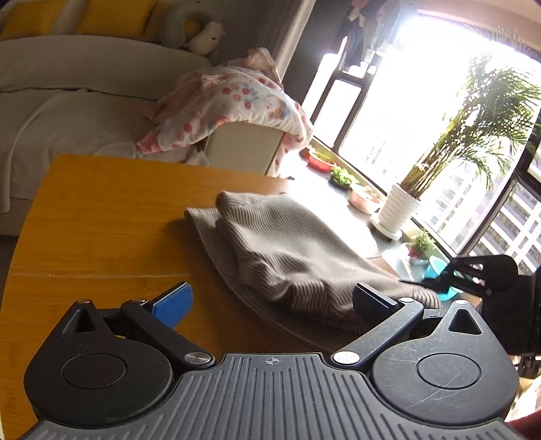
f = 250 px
Q1. Which one is deeper in the image, the spot at pixel (282, 361) or the spot at pixel (466, 101)?
A1. spot at pixel (466, 101)

Q2. Can you see the potted palm?
A2. Yes

Q3. What's the distance to the spot at pixel (438, 157) from the camera position in centimetres? Number only.
A3. 163.6

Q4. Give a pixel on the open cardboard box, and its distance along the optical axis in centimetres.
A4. Not in frame

Q5. What is the depth value of the floral blanket in centimetres? Number only.
A5. 61.0

